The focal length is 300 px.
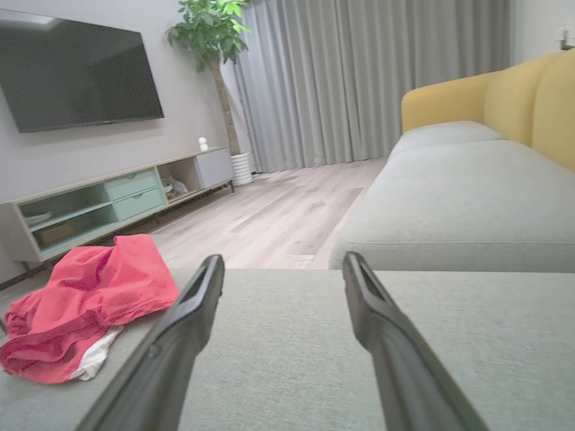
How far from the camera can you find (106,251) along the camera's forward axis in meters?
0.436

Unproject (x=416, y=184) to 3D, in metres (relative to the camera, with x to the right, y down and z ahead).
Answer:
(0.346, -0.082, 0.807)

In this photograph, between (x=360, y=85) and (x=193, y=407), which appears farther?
(x=360, y=85)

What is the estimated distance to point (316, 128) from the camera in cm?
375.2

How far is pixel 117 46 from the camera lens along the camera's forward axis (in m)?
2.360

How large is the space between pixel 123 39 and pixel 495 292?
3.008 m

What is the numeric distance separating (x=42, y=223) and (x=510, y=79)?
8.910 ft

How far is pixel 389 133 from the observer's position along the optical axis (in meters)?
3.444

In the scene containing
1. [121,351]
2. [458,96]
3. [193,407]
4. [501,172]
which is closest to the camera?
[193,407]

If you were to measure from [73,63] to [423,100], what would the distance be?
2701mm

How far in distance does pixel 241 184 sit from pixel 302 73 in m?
1.492

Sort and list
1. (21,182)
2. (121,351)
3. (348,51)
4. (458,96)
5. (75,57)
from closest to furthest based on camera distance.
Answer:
(121,351) → (21,182) → (75,57) → (458,96) → (348,51)

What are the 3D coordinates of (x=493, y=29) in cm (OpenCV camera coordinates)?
(190.4, -171.7, 281.9)

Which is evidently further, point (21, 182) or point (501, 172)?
point (21, 182)

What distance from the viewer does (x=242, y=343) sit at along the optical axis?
0.296 m

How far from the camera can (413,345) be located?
0.068 meters

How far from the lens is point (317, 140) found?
12.446ft

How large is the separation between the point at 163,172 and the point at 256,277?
2612mm

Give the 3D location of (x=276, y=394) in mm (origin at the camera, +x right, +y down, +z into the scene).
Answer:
(-9, 146, 229)

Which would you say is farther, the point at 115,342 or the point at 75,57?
the point at 75,57

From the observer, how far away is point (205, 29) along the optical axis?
2960 mm

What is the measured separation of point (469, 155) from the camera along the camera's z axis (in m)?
1.038

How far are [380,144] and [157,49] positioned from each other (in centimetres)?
250.3
